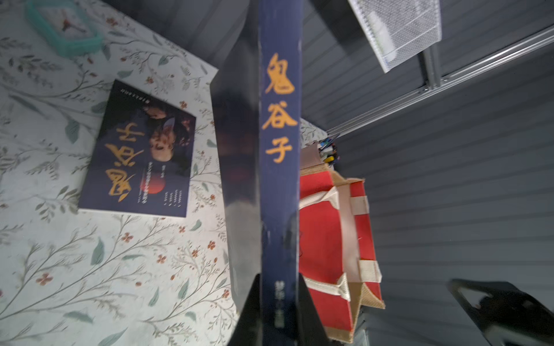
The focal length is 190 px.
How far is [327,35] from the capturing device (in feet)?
1.637

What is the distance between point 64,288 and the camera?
244 millimetres

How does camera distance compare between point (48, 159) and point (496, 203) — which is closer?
point (48, 159)

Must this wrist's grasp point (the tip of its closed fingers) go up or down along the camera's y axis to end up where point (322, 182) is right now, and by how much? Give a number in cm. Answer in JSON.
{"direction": "up", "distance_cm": 3.4}

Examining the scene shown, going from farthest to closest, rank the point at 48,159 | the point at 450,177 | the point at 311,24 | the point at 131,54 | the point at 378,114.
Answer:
the point at 378,114
the point at 450,177
the point at 311,24
the point at 131,54
the point at 48,159

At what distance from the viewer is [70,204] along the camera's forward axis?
267 mm

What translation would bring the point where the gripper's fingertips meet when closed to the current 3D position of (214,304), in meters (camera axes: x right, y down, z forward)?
(-0.119, 0.188, 0.278)

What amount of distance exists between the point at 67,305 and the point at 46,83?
0.943ft

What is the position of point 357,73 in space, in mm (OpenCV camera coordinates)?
(265, -304, 639)

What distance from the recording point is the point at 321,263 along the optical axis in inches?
11.98

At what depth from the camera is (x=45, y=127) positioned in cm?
26.8

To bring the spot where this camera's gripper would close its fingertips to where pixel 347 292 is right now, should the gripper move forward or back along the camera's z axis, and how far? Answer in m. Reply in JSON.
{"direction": "forward", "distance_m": 0.178}

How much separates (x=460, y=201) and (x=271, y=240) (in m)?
0.836

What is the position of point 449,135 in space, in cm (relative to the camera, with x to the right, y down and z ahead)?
(60.3, -12.3, 67.8)

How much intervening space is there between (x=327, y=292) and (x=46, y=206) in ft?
1.281

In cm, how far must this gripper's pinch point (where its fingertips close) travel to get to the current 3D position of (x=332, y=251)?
23.2

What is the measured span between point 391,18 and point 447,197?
582 millimetres

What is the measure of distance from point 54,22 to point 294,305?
1.518 ft

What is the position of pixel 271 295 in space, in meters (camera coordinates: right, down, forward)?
(-0.002, 0.038, 0.064)

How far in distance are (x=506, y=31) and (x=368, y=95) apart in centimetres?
36.4

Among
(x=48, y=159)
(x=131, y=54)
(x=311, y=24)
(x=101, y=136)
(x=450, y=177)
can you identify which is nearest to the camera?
(x=48, y=159)

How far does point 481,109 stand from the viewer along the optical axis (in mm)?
632

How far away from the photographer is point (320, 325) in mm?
64

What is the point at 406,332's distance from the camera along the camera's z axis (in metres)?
0.682

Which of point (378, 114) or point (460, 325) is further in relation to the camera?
point (378, 114)

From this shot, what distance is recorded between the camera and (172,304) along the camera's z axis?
323 mm
